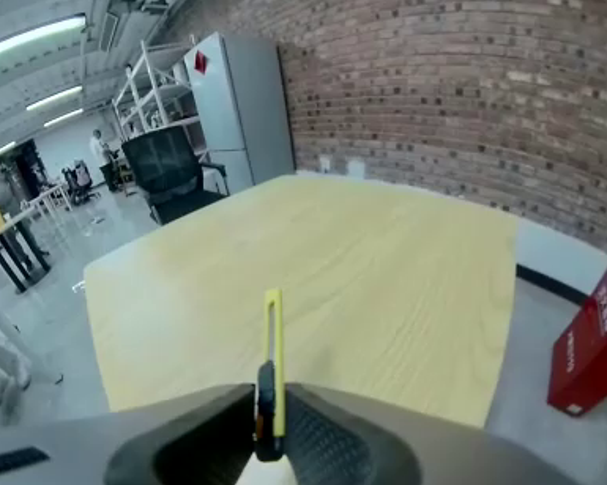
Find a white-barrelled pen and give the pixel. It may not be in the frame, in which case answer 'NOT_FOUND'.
NOT_FOUND
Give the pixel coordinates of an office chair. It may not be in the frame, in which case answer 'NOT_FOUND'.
(167, 166)
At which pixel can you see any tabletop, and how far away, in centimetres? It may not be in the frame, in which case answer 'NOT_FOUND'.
(396, 285), 24.5 cm
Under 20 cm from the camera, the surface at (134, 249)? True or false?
False
